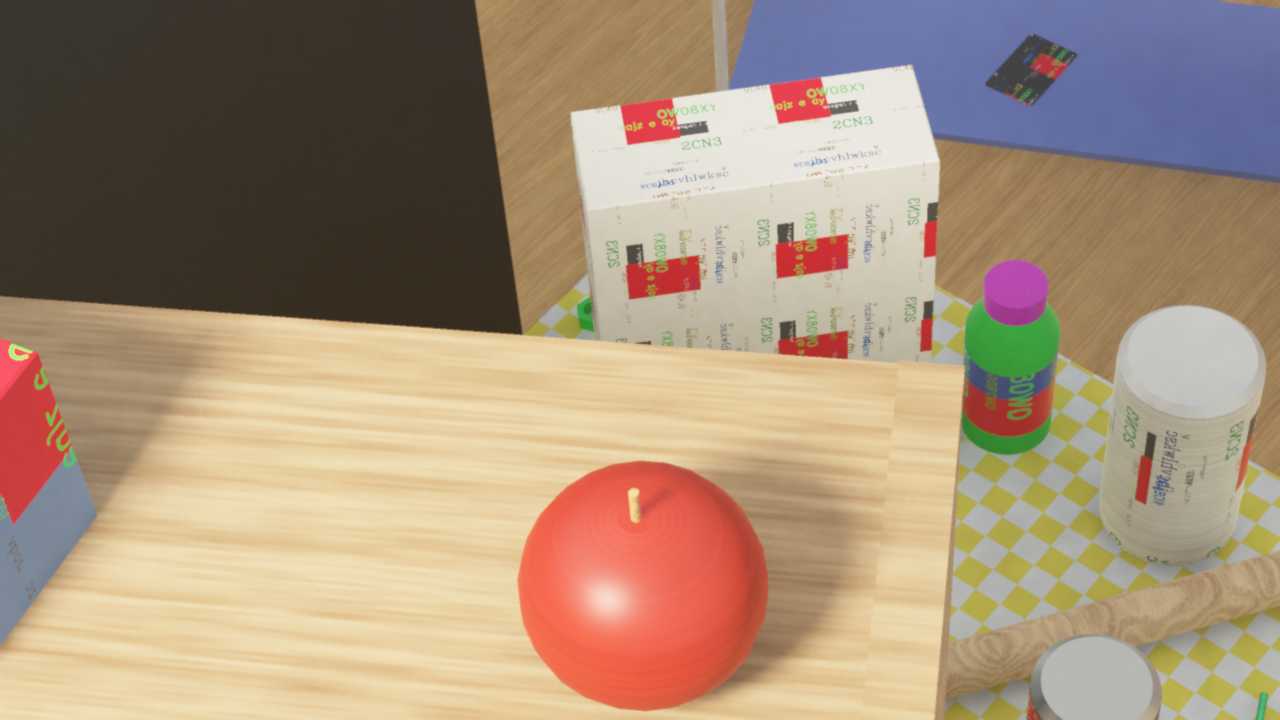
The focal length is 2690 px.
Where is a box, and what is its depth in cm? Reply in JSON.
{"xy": [765, 219], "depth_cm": 118.9}
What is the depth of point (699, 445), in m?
0.715
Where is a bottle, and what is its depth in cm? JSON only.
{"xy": [1010, 361], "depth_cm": 127.9}
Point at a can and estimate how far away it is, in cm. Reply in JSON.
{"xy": [1180, 433], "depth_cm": 120.4}
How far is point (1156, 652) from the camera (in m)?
1.257
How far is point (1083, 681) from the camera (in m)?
1.094
